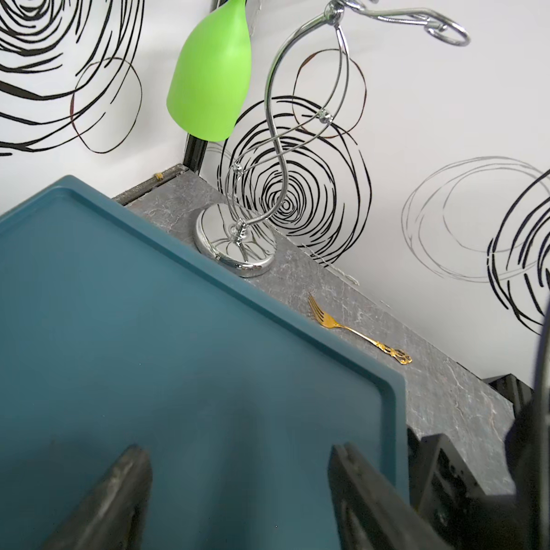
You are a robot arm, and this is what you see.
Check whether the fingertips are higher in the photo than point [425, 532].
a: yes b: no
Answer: a
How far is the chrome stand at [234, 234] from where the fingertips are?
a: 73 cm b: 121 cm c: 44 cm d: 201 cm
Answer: c
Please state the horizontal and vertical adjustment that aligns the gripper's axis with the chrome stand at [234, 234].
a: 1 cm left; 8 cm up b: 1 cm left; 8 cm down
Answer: b
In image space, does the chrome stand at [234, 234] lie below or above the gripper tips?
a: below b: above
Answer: b
